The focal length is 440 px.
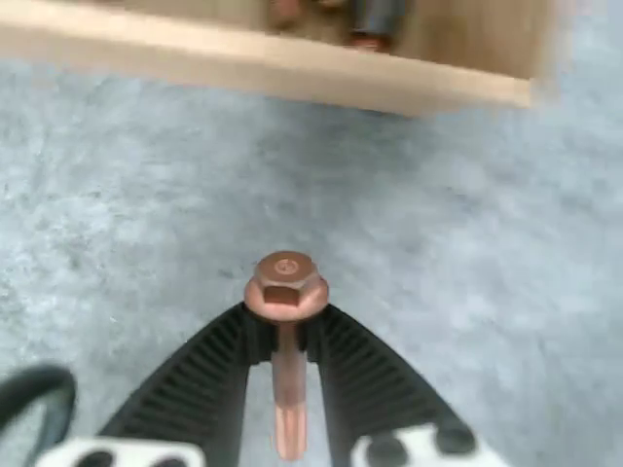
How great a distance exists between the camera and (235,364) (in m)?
0.10

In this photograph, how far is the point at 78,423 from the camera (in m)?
0.17

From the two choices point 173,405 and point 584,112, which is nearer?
point 173,405

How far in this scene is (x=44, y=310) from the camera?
152 mm

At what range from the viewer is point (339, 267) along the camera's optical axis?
0.16 meters

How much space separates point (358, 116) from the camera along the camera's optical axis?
13.9 centimetres

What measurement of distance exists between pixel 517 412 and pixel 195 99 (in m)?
0.18

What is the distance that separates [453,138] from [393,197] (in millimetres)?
27

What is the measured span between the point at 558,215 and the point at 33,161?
0.18m

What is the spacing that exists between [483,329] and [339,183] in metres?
0.09

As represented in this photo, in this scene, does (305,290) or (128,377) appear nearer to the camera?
(305,290)

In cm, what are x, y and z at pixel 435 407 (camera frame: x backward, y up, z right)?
(-7.9, -3.1, 2.4)

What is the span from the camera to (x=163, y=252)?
149 millimetres

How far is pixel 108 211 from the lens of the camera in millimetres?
142

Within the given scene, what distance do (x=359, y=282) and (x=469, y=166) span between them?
55mm

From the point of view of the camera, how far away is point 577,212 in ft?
0.53

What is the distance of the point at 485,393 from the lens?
190 millimetres

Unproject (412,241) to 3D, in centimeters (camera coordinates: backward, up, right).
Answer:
(-15.8, -0.5, 3.9)

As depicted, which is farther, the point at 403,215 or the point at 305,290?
the point at 403,215

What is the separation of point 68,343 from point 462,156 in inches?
5.98

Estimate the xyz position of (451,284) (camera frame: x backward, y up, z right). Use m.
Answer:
(-0.167, -0.021, 0.056)

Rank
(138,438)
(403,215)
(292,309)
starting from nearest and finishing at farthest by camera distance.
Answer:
(138,438) < (292,309) < (403,215)

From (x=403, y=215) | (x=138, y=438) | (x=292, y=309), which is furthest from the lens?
(x=403, y=215)
